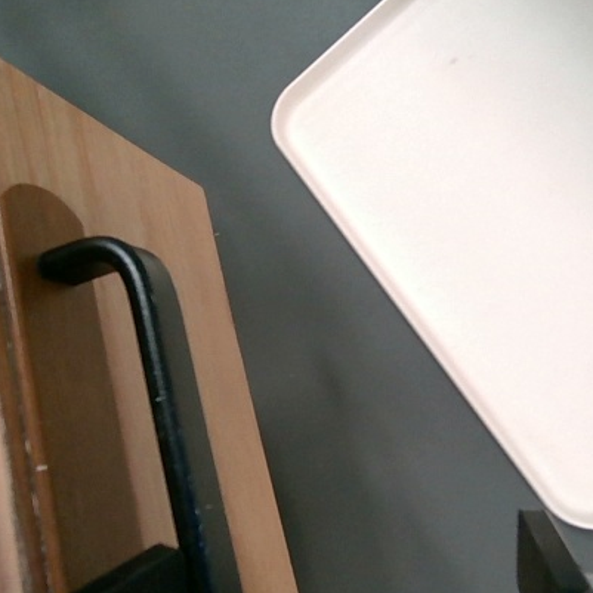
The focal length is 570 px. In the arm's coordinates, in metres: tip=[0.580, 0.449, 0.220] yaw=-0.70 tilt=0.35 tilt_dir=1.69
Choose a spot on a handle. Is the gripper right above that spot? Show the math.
Handle: pixel (173, 428)
Spot straight below the gripper: (461, 439)
Error right in the image: about -0.053 m
Error up in the image: about 0.024 m
Image right, in the arm's axes = (cos(yaw), sin(yaw)) = (cos(-0.70), sin(-0.70)) = (0.765, -0.644)
Image up, in the arm's axes = (-sin(yaw), cos(yaw)) = (0.644, 0.765)
Move = error right * image right + error up * image up = -0.053 * (0.765, -0.644) + 0.024 * (0.644, 0.765) = (-0.025, 0.052) m
Goal = tip + move = (0.580, 0.449) + (-0.025, 0.052) = (0.555, 0.501) m
Distance to move = sqrt((-0.025)^2 + 0.052^2) = 0.058 m
Lined up (within 0.02 m)? 0.058 >= 0.02, so no
